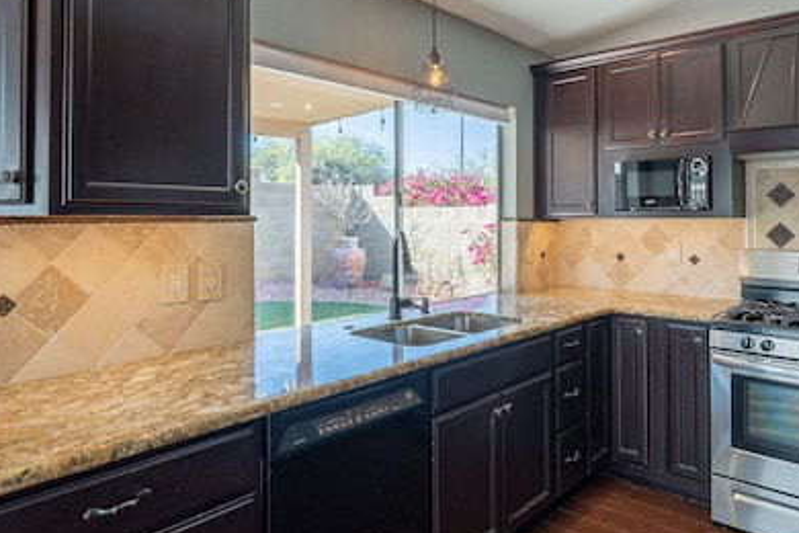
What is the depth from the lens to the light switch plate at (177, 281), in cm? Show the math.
Edge pixels: (175, 263), (175, 304)
Real size across the line of sight ≈ 14.5 cm
Size in the image = 304 − 263 = 41 px
Focal length ≈ 570 px
Depth = focal length × real size ÷ size in the image = 570 × 14.5 ÷ 41 = 201.6 cm
